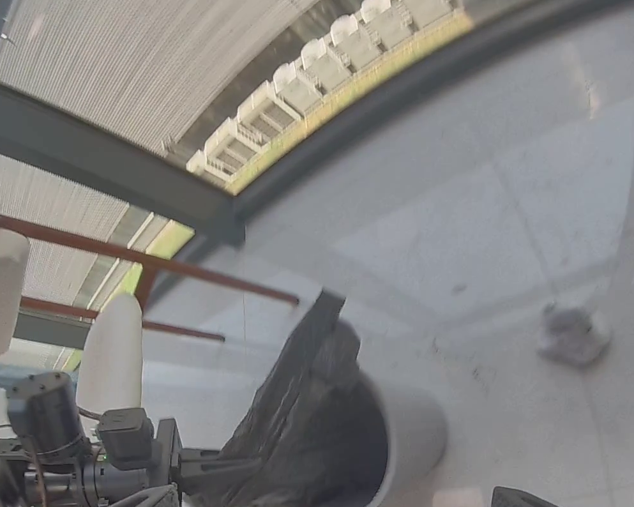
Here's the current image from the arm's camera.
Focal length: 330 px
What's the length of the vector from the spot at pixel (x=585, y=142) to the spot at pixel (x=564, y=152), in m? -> 0.049 m.
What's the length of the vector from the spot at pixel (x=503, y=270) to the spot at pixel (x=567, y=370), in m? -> 0.208 m.
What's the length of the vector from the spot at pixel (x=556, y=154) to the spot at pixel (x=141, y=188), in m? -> 1.032 m.
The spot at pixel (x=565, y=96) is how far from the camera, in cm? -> 58.5 cm.
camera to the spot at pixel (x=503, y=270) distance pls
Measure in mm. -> 547 mm.
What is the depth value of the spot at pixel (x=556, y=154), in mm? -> 557 mm.
